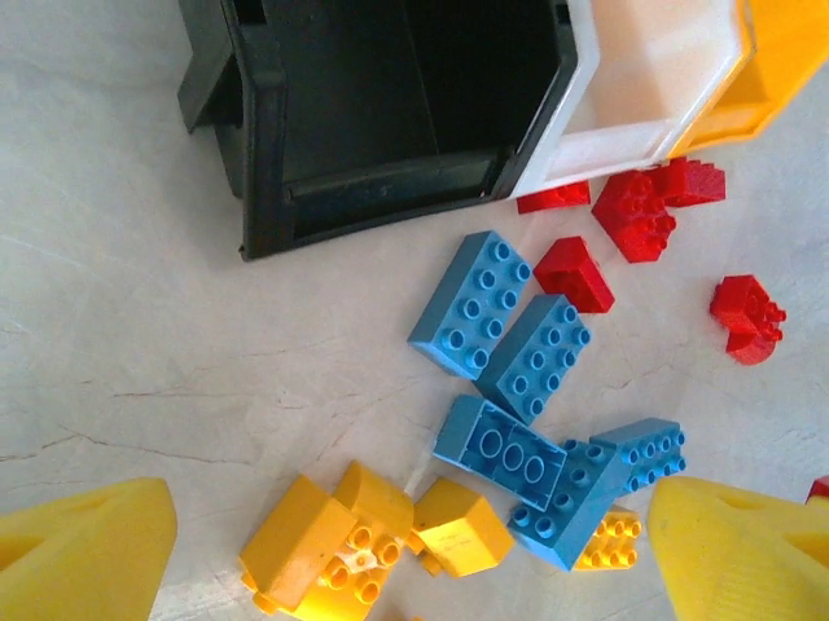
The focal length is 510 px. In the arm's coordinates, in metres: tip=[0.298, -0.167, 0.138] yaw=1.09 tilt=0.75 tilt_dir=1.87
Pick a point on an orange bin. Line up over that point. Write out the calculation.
Orange bin: at (777, 65)
Going straight down, the gripper lands at: (234, 418)
Error right in the image ≈ 0.319 m
Error up in the image ≈ 0.201 m
Image right, in the arm's axes = (cos(yaw), sin(yaw)) = (cos(1.09), sin(1.09)) = (0.462, 0.887)
Image up, in the arm's axes = (-sin(yaw), cos(yaw)) = (-0.887, 0.462)
Move = error right × image right + error up × image up = 0.319 × (0.462, 0.887) + 0.201 × (-0.887, 0.462) = (-0.031, 0.376) m
Target = tip + move = (0.298, -0.167) + (-0.031, 0.376) = (0.267, 0.209) m
Length of the move = √((-0.031)² + 0.376²) = 0.377 m
Lined up before moving (within 0.02 m)? 0.377 ≥ 0.02, so no
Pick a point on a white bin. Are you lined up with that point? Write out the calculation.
White bin: at (609, 136)
Going straight down, the gripper lands at: (234, 418)
Error right in the image ≈ 0.159 m
Error up in the image ≈ 0.125 m
Image right, in the arm's axes = (cos(yaw), sin(yaw)) = (cos(1.09), sin(1.09)) = (0.462, 0.887)
Image up, in the arm's axes = (-sin(yaw), cos(yaw)) = (-0.887, 0.462)
Move = error right × image right + error up × image up = 0.159 × (0.462, 0.887) + 0.125 × (-0.887, 0.462) = (-0.037, 0.199) m
Target = tip + move = (0.298, -0.167) + (-0.037, 0.199) = (0.261, 0.032) m
Length of the move = √((-0.037)² + 0.199²) = 0.202 m
Lined up (within 0.02 m)? 0.202 ≥ 0.02, so no
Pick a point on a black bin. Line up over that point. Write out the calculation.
Black bin: at (266, 155)
Going straight down, the gripper lands at: (234, 418)
Error right in the image ≈ -0.008 m (measured parallel to the ground, though from here the point appears right of the landing spot)
Error up in the image ≈ 0.080 m
Image right, in the arm's axes = (cos(yaw), sin(yaw)) = (cos(1.09), sin(1.09)) = (0.462, 0.887)
Image up, in the arm's axes = (-sin(yaw), cos(yaw)) = (-0.887, 0.462)
Move = error right × image right + error up × image up = -0.008 × (0.462, 0.887) + 0.080 × (-0.887, 0.462) = (-0.075, 0.030) m
Target = tip + move = (0.298, -0.167) + (-0.075, 0.030) = (0.223, -0.137) m
Length of the move = √((-0.075)² + 0.030²) = 0.081 m
Lined up before moving (within 0.02 m)? 0.081 ≥ 0.02, so no
